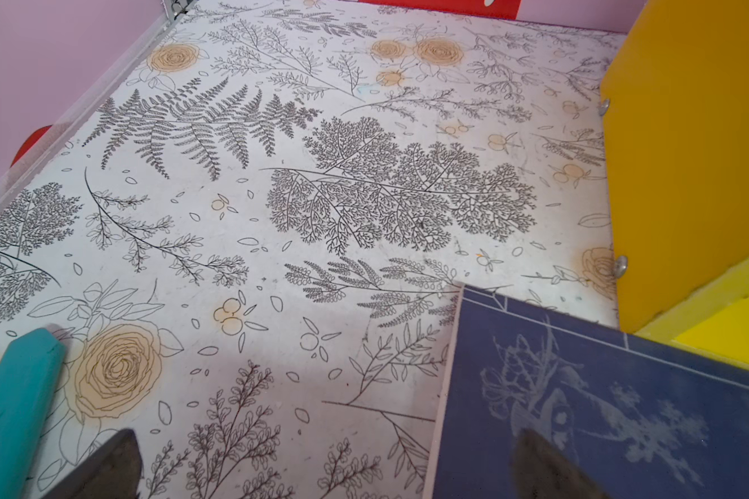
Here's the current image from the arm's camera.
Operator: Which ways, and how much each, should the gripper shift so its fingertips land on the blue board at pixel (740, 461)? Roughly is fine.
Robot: About 146 mm right, 38 mm down and 22 mm forward.
